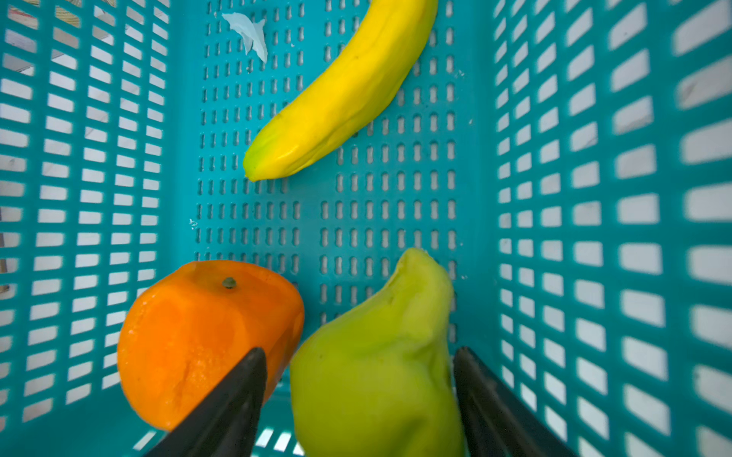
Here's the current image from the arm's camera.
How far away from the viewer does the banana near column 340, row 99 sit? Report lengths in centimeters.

Approx. 12.5 cm

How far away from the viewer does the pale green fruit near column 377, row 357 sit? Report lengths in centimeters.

Approx. 7.6 cm

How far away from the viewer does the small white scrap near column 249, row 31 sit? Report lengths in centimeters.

Approx. 16.4 cm

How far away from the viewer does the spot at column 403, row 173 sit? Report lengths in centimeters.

Approx. 14.0 cm

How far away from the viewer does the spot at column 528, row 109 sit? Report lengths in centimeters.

Approx. 10.2 cm

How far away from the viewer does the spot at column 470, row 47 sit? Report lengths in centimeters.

Approx. 13.3 cm

